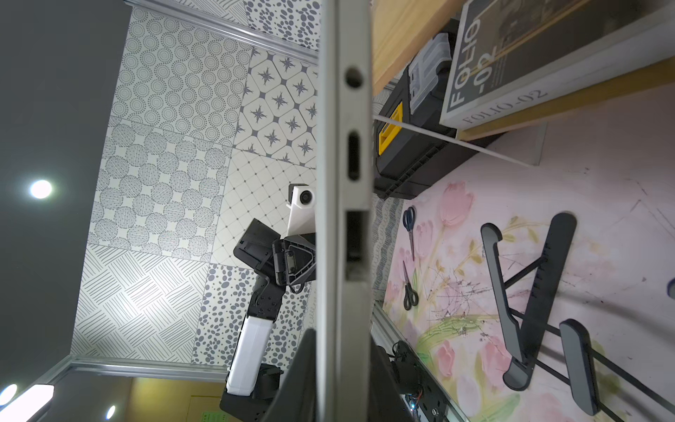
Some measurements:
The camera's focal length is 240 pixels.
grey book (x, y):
(x=529, y=62)
